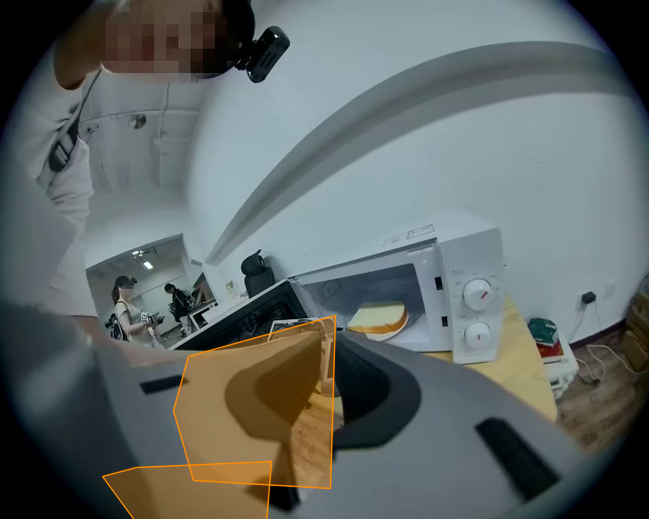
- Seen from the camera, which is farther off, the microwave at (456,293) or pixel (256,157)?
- pixel (256,157)
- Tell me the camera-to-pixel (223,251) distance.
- 192.4 centimetres
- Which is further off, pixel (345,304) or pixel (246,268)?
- pixel (246,268)
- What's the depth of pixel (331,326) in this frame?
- 24.5 centimetres
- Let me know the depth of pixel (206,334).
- 25.4 centimetres
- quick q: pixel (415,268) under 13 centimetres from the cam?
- no
